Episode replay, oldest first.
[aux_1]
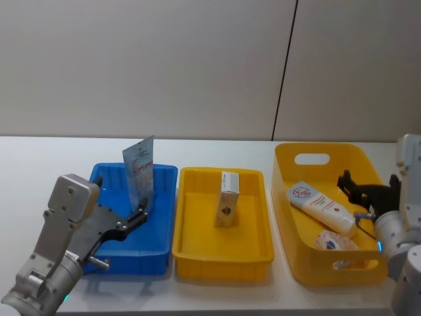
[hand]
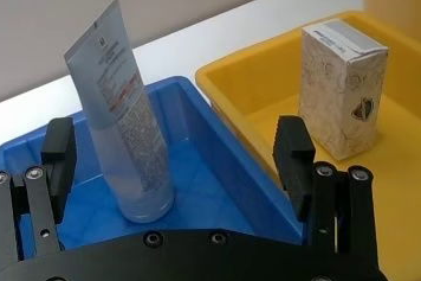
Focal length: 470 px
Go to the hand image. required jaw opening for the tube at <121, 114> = 4.6 centimetres
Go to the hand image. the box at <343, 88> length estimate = 11.2 centimetres
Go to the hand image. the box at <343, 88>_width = 7.0 centimetres
